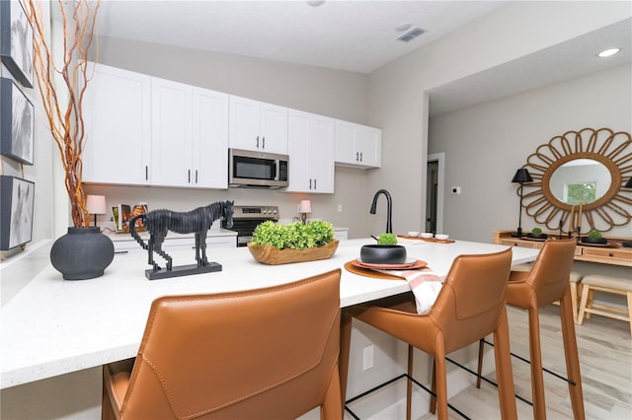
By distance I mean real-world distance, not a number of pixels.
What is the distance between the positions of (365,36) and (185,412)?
399 cm

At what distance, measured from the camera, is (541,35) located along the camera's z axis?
2.93 meters

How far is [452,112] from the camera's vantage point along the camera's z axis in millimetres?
4926

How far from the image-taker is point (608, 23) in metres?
2.54

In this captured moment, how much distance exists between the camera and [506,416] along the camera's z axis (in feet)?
3.76

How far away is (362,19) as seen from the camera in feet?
10.6

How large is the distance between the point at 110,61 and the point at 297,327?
3.60m

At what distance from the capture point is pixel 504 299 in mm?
1185

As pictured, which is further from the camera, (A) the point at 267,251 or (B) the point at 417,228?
(B) the point at 417,228

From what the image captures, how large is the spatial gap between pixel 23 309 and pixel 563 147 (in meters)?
4.79

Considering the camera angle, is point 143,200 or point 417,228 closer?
point 143,200

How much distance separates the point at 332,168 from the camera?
422cm

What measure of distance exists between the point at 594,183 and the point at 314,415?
393 cm

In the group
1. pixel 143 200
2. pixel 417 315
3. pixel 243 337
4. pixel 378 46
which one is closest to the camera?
pixel 243 337

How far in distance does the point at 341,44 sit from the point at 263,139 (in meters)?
1.53

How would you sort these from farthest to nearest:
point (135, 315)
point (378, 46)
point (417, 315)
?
point (378, 46) → point (417, 315) → point (135, 315)

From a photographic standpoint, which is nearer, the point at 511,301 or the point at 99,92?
the point at 511,301

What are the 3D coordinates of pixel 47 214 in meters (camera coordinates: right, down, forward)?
(-1.25, 0.02, 1.45)

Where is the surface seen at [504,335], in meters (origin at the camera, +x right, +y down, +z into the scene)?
(0.73, 0.49, 1.20)

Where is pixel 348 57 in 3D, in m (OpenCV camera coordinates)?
(0.43, -2.06, 4.19)

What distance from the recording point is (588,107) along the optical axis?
3529mm

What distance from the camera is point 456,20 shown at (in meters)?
3.38

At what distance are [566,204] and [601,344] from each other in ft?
5.40
